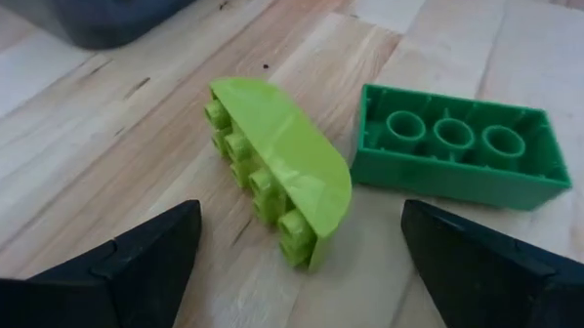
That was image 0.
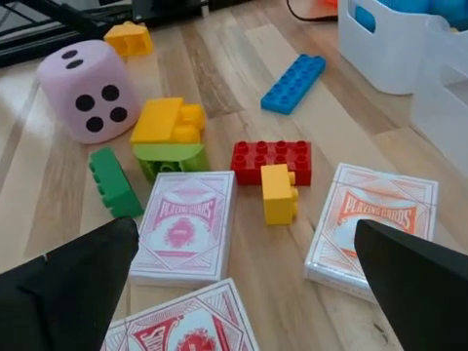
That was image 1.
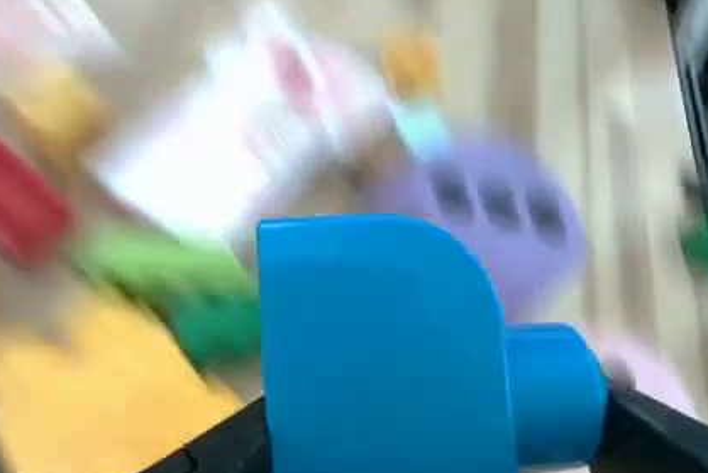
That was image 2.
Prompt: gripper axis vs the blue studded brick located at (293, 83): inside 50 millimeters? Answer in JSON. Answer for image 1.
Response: {"result": false}

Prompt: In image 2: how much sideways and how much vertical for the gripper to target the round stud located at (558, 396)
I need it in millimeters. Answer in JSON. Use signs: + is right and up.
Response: {"right_mm": 15, "up_mm": 12}

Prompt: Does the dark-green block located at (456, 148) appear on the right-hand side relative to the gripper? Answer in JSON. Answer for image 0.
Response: {"result": true}

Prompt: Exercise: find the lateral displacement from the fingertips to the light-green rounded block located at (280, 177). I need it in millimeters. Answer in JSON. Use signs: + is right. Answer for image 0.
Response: {"right_mm": -9}

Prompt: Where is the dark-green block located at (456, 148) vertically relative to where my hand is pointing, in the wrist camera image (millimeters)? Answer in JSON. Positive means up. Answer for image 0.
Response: {"up_mm": 24}

